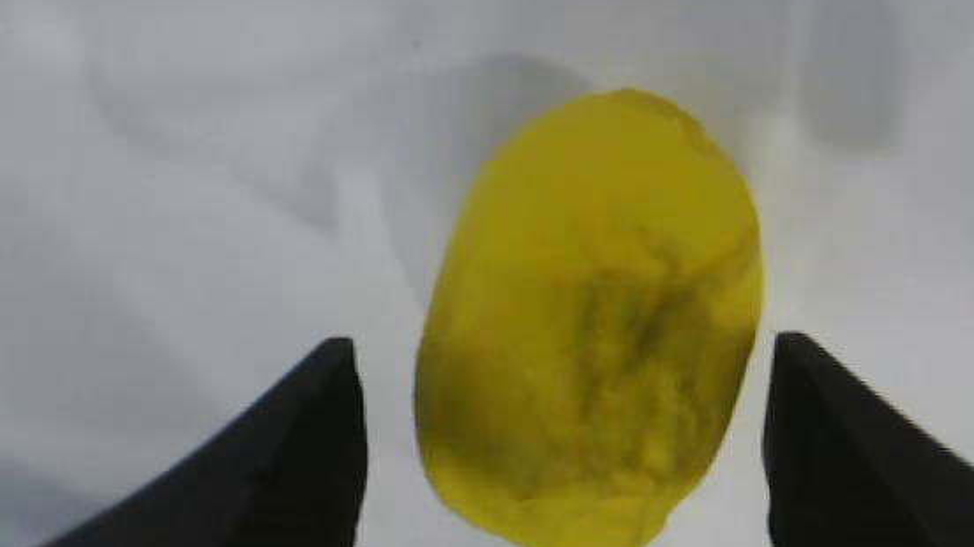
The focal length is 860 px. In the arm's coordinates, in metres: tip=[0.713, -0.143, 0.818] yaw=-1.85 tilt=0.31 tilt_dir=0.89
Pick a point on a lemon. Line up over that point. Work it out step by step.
Lemon: pixel (590, 353)
Where the gripper would land: (560, 394)
Error right in the picture ≈ 0.005 m
Error up in the picture ≈ 0.011 m
Picture right, in the arm's axes = (cos(yaw), sin(yaw)) = (cos(-1.85), sin(-1.85)) = (-0.276, -0.961)
Picture up, in the arm's axes = (-sin(yaw), cos(yaw)) = (0.961, -0.276)
Move = error right * picture right + error up * picture up = 0.005 * (-0.276, -0.961) + 0.011 * (0.961, -0.276) = (0.009, -0.008) m
New position = tip + move = (0.713, -0.143) + (0.009, -0.008) = (0.722, -0.151) m
Distance to move = sqrt(0.009^2 + (-0.008)^2) = 0.012 m
Lined up already (within 0.02 m)? 0.012 < 0.02, so yes
